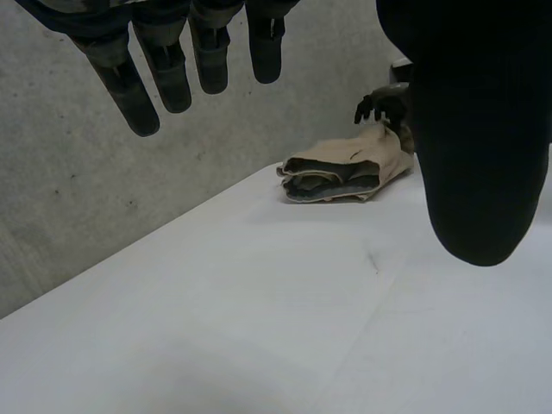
Could you estimate how far the spot at x=167, y=365 is from the camera in m? Leave out the unit.
0.330
How far is the spot at x=221, y=398 from where the picture was taken in m? Leave out the unit.
0.278
What's the depth of the tan garment near x=345, y=168 in this frame in m? Leave out the unit.
0.583
What's the range from the camera to the spot at x=202, y=201 in m? Leave out the unit.
0.831
hey which is further back, the spot at x=198, y=380 or the spot at x=87, y=307
spot at x=87, y=307
